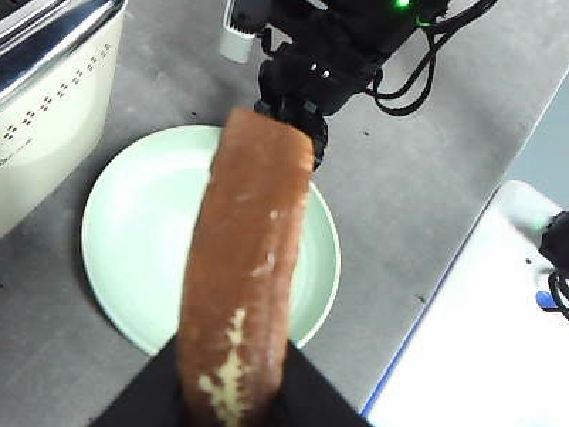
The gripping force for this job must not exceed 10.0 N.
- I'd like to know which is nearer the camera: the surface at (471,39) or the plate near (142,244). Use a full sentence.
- Of the surface at (471,39) and the plate near (142,244), the camera is closer to the plate near (142,244).
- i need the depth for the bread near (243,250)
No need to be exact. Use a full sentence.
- The distance between the lens and the bread near (243,250) is 87 mm.
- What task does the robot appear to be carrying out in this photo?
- The robot appears to be moving a piece of bread over a plate, likely to place it there.
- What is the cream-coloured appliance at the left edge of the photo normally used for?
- Toasting bread
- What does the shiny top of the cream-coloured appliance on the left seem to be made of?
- It seems to be made of polished metal.
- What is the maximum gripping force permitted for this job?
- The maximum permitted gripping force is 10.0 N.
